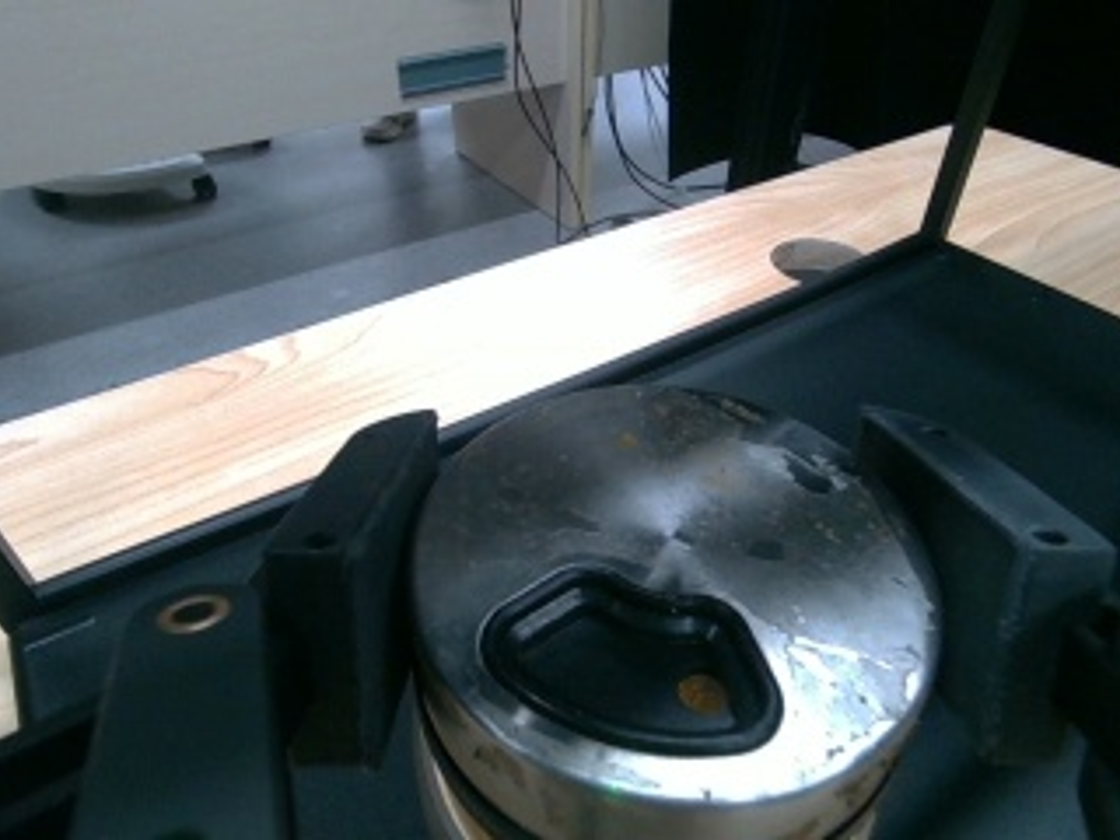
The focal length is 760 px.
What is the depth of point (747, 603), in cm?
6.8
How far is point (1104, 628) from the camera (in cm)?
6.8
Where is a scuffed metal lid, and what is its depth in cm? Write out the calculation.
Position in the image: (673, 579)
Endpoints: (414, 612), (936, 612)
Apparent size = 936 - 414 = 522 px
Physical size ≈ 4.8 cm
Distance = focal length * physical size / apparent size = 760 * 4.8 / 522 = 7.0 cm
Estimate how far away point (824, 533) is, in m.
0.07
